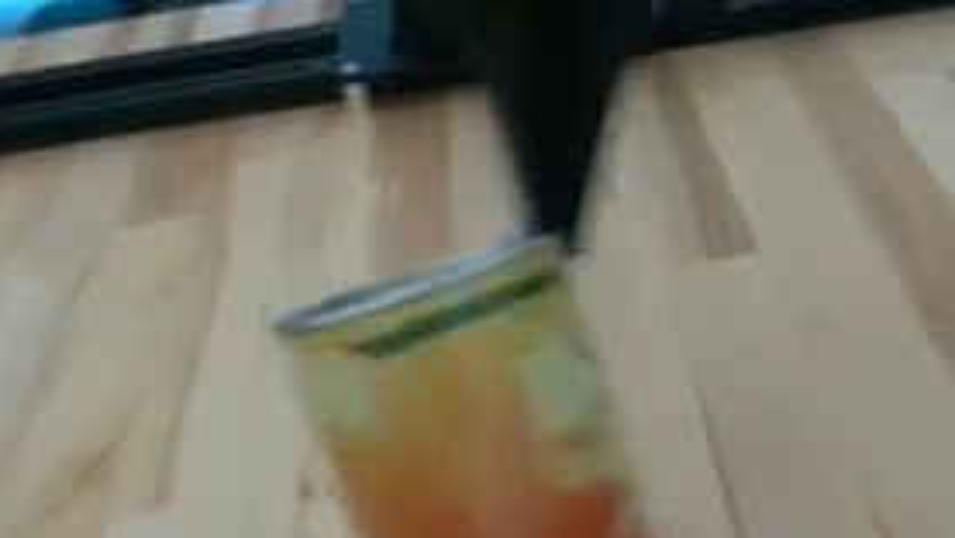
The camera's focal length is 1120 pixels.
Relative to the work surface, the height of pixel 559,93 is 6.8 inches.
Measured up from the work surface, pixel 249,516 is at 0.0 inches.
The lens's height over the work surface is 10.9 inches.
